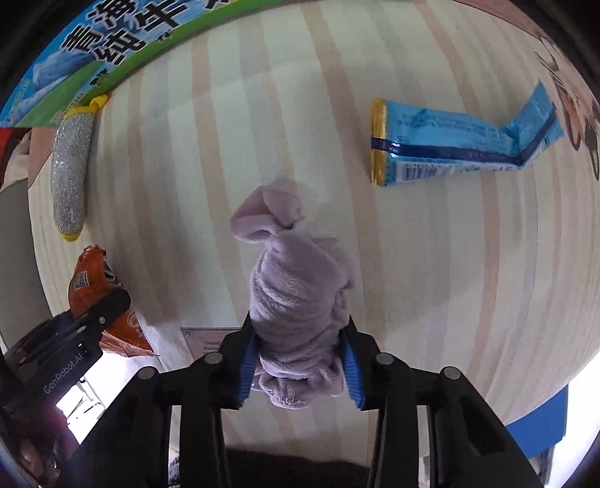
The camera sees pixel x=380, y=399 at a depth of 6.2 cm.
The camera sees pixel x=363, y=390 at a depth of 6.6 cm.
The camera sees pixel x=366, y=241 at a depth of 13.4 cm.
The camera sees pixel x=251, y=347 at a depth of 9.0 cm.
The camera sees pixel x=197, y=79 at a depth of 12.1 cm.
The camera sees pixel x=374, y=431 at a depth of 17.7 cm.
